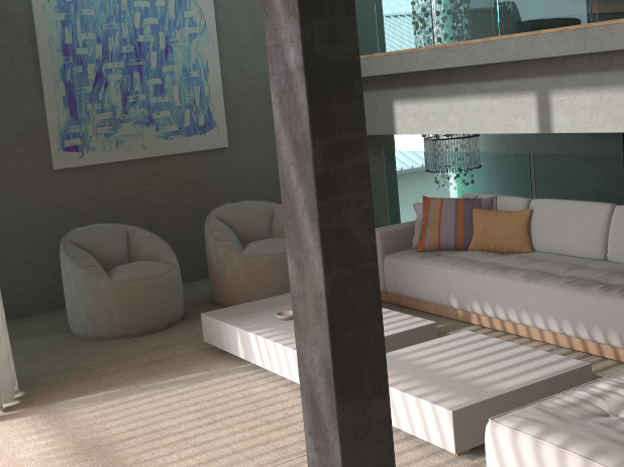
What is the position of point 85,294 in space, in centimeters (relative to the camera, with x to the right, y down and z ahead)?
(-170, 45, 665)

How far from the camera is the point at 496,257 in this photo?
6.40 meters

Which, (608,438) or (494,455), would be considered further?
(494,455)

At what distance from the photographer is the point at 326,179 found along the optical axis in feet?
5.17

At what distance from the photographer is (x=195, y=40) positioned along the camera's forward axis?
8.27 m

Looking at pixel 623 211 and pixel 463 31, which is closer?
pixel 623 211

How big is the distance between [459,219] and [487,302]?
3.17 feet

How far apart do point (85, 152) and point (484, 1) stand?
3.64 m

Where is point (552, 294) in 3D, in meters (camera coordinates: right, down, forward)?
(1.45, 0.36, 5.47)

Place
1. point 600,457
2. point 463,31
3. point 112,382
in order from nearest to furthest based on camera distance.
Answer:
point 600,457
point 112,382
point 463,31

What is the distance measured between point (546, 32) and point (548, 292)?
77.7 inches

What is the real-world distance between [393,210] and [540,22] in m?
3.31

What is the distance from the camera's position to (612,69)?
20.6 feet

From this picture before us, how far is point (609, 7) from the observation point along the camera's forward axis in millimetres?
6107

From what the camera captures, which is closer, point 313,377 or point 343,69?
point 343,69

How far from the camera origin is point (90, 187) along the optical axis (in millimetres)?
7893

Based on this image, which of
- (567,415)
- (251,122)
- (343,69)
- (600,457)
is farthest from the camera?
(251,122)

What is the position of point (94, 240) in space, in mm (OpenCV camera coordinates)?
(-1731, 56, 7044)

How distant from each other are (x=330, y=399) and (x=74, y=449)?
333 centimetres

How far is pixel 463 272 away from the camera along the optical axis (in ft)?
20.1

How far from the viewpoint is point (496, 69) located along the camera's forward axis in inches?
284

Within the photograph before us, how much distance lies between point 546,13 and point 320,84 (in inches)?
215

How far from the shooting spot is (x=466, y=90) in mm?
7542
